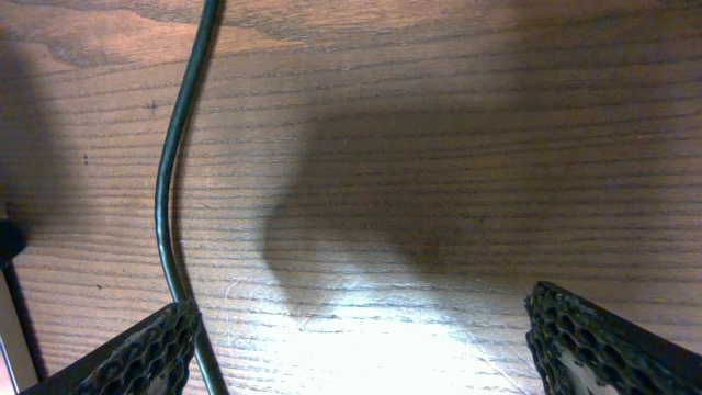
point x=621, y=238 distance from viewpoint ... 0.10 m
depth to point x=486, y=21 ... 0.11 m
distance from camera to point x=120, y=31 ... 0.13 m
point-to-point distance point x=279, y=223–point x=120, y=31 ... 0.10 m
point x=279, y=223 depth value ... 0.13 m
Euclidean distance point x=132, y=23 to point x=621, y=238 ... 0.18 m
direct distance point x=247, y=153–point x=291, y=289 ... 0.05 m
